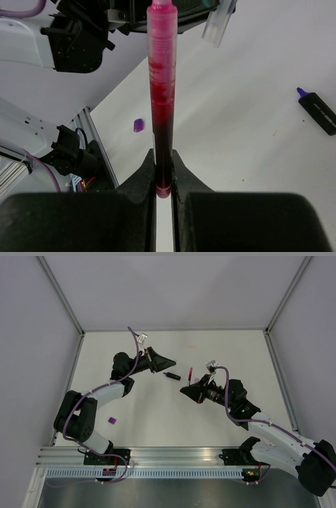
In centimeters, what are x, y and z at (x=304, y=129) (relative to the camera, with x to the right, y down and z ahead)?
(21.7, 0.5, 32.2)

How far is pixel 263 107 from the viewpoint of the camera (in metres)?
0.381

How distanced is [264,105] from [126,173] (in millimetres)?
330

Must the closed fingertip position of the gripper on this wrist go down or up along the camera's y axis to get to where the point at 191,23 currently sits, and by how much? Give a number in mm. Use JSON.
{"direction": "up", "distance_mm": 104}

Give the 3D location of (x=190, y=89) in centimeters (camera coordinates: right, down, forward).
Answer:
(5.9, -9.2, 51.1)

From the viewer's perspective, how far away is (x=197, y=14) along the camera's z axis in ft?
0.482

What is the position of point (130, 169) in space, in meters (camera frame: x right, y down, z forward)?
(-0.085, 0.101, 0.479)

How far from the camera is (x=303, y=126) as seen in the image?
1.064 feet

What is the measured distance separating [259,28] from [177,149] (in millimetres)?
356

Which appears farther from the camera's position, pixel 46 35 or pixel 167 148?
pixel 46 35

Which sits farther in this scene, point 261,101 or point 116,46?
point 116,46

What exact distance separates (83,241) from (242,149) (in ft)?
1.184

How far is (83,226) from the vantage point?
31mm

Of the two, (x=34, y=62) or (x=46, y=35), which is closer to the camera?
(x=46, y=35)

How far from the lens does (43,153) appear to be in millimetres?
414

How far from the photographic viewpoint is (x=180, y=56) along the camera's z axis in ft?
2.006

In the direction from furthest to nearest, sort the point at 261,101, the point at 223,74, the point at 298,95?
the point at 223,74 → the point at 261,101 → the point at 298,95

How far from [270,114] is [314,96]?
0.230ft

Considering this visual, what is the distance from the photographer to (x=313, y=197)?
272 mm

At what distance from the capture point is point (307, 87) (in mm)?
354

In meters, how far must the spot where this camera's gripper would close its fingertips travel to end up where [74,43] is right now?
0.202

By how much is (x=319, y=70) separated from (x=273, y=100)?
0.293 ft

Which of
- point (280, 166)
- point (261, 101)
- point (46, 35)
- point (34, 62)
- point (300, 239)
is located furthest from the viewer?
point (261, 101)

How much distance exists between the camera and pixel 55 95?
0.703 metres

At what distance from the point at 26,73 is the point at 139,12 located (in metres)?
0.615

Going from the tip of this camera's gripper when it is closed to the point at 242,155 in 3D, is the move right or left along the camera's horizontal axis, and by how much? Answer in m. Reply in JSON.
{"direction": "right", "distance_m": 0.133}

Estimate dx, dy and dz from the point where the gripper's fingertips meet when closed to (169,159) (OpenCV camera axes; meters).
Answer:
(0.003, -0.004, -0.044)
